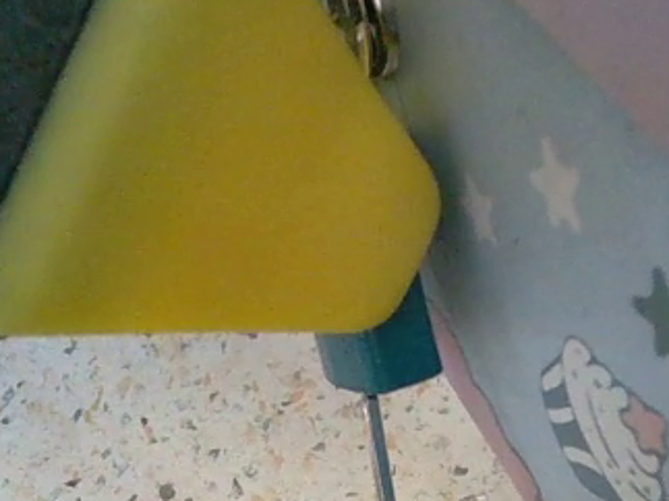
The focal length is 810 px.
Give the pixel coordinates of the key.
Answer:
(386,487)

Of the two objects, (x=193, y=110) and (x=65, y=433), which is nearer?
(x=193, y=110)

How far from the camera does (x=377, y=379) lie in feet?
0.265

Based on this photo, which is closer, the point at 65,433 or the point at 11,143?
the point at 11,143

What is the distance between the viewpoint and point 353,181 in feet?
0.223

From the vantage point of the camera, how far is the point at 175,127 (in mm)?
56

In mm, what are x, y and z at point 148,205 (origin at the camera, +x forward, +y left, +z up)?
(56, 12, 3)

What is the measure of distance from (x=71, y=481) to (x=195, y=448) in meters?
0.029

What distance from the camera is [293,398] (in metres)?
0.161

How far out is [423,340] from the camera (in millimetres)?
81

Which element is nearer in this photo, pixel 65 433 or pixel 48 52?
pixel 48 52

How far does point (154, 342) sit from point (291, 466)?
0.046 meters

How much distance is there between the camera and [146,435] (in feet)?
0.555

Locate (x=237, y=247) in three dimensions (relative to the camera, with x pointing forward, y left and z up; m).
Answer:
(0.062, 0.007, 0.000)

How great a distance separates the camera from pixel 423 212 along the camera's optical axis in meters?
0.075

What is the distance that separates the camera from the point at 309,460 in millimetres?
152

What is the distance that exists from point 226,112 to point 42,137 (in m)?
0.012

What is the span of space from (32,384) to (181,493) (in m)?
0.051
